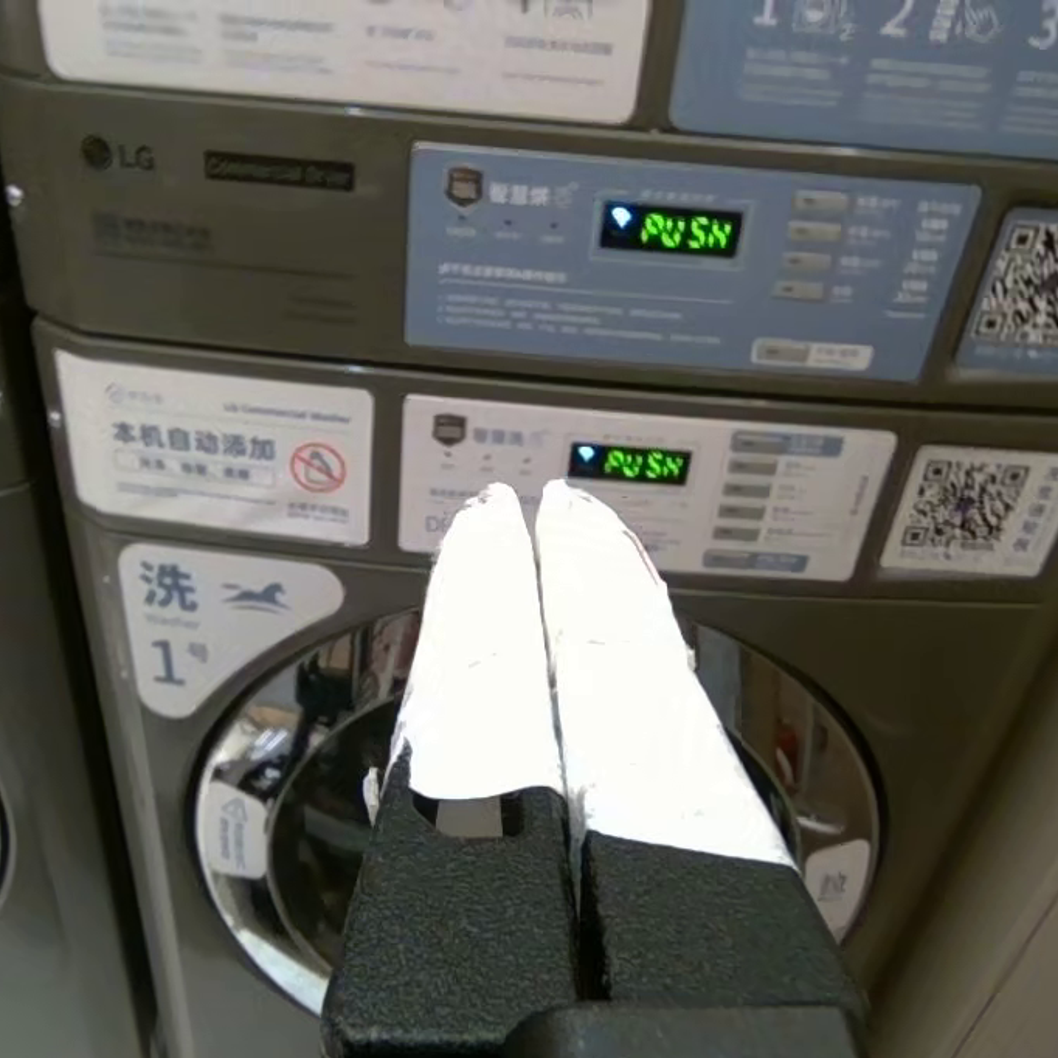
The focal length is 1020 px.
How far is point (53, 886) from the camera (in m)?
0.897
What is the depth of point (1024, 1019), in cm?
87.6
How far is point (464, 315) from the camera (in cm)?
53.8
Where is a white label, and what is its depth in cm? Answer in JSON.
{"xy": [219, 452], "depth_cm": 60.3}
